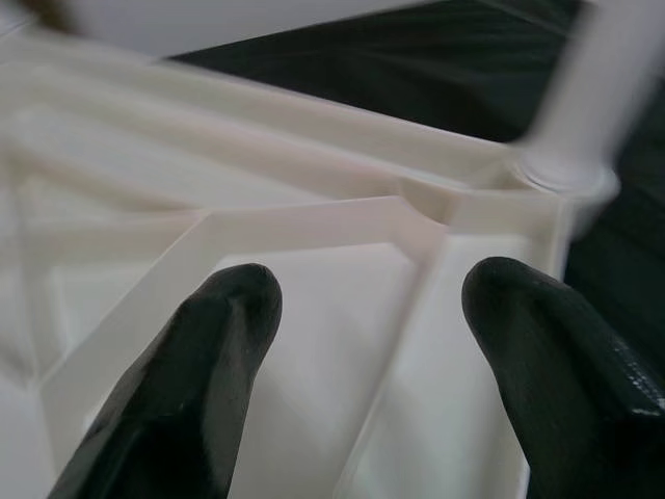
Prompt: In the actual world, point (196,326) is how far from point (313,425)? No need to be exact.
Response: A straight line from point (196,326) to point (313,425) would be 8 centimetres long.

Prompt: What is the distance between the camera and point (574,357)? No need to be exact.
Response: Point (574,357) is at a depth of 6 centimetres.

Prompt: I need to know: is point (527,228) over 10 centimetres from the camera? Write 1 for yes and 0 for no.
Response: 1

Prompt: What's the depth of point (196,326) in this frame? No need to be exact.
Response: From where the picture was taken, point (196,326) is about 7 centimetres away.

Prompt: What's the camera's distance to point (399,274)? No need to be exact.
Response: The distance between the lens and point (399,274) is 20 centimetres.

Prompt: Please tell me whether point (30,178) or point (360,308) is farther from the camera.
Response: In this photo, of point (30,178) and point (360,308), the more distant one is point (30,178).

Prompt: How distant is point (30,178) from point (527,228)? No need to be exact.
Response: Point (527,228) and point (30,178) are 27 centimetres apart.

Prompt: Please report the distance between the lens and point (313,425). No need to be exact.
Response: Looking through the camera, point (313,425) is about 14 centimetres away.

